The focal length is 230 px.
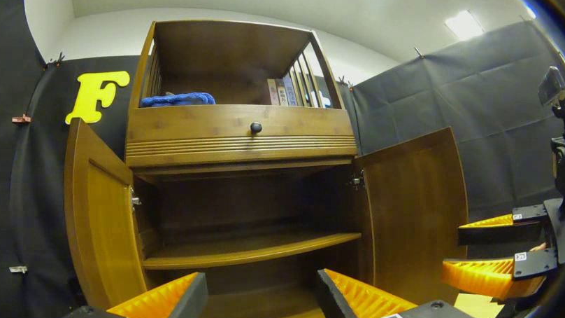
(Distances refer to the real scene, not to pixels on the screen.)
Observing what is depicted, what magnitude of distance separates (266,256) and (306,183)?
415 mm

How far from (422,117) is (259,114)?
106.1cm

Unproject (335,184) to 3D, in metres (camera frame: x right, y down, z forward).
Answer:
(0.158, 0.085, 0.650)

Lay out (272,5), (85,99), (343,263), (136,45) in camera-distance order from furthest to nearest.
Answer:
(272,5) > (136,45) > (85,99) > (343,263)

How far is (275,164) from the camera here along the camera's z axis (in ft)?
1.637

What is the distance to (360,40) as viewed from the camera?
2392 millimetres

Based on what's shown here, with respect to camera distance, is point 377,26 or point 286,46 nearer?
point 286,46

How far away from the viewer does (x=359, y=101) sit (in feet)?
4.992

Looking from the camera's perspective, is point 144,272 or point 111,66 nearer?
point 144,272

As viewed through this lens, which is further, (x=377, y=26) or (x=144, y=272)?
(x=377, y=26)

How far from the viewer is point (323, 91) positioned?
1.300 m

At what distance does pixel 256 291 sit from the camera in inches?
28.95

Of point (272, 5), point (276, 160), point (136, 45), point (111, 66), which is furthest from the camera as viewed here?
point (272, 5)

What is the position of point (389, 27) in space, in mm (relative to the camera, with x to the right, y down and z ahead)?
(1370, -1817, 2065)

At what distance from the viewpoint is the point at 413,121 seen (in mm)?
1154

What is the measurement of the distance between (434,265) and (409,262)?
68 millimetres

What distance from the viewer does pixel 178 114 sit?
0.443m

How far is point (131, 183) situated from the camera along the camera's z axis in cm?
35.2

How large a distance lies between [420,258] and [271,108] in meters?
0.514

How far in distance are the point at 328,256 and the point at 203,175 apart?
50.7 cm

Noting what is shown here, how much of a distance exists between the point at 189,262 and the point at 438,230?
0.502m

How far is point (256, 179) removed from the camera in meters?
0.771

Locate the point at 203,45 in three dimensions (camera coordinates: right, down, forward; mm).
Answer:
(-284, -495, 708)
